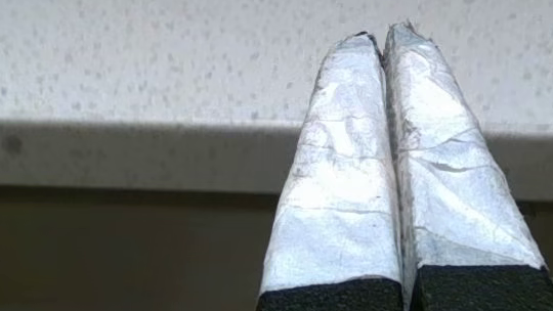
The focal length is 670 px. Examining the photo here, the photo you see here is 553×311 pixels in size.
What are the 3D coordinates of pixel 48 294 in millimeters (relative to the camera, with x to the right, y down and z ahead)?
(-115, 70, 354)

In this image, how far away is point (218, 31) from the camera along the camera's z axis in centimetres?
29.8

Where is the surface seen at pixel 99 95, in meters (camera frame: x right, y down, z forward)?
(-0.070, -0.024, 0.270)

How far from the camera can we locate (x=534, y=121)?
251mm

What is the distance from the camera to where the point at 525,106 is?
0.846 ft

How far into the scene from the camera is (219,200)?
0.29 m

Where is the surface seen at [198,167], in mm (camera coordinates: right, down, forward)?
(-31, 4, 271)

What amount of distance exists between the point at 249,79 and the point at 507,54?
4.41 inches

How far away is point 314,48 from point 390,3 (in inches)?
1.99

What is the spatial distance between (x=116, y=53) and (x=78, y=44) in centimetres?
1.9

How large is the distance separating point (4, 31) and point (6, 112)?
0.06 m

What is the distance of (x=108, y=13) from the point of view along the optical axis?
0.31 metres

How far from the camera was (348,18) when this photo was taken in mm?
303

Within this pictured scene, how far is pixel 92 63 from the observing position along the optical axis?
28.6 cm

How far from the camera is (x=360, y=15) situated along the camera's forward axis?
0.997ft

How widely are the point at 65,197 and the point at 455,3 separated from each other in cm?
19.9

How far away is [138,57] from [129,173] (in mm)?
50

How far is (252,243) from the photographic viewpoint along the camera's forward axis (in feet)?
1.05
